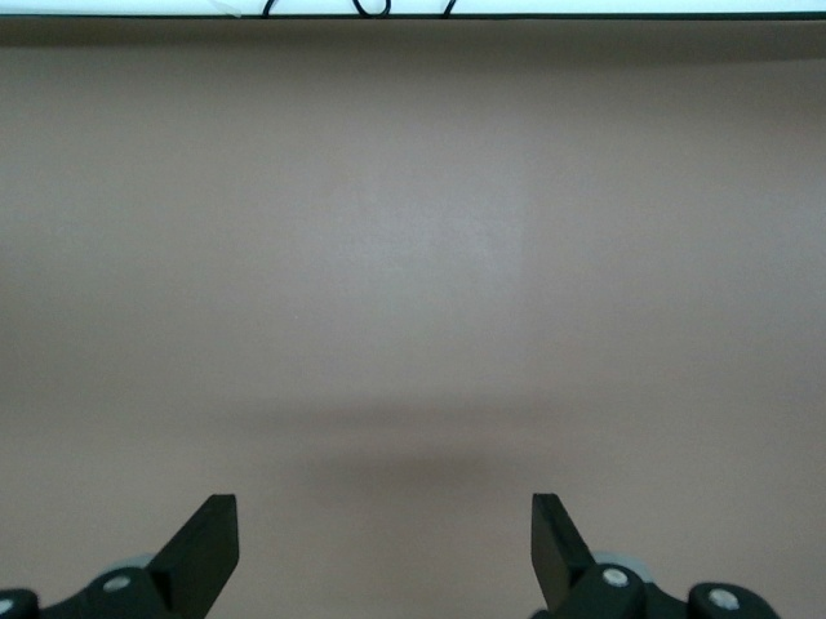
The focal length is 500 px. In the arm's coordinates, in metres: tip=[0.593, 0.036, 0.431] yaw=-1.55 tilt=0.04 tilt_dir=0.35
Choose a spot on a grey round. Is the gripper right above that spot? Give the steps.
Grey round: at (720, 599)
Where the gripper would land: (414, 347)
Offset right in the image ≈ 0.069 m
Offset up in the image ≈ 0.011 m (measured parallel to the ground, though from here the point appears below the landing spot)
Image right, in the arm's axes = (cos(yaw), sin(yaw)) = (cos(-1.55), sin(-1.55)) = (0.021, -1.000)
Image up, in the arm's axes = (-sin(yaw), cos(yaw)) = (1.000, 0.021)
Move = offset right × image right + offset up × image up = 0.069 × (0.021, -1.000) + 0.011 × (1.000, 0.021) = (0.012, -0.069) m
Target = tip + move = (0.593, 0.036) + (0.012, -0.069) = (0.605, -0.033) m
Distance to move = √(0.012² + (-0.069)²) = 0.070 m
Lined up (within 0.02 m)? 0.070 ≥ 0.02, so no
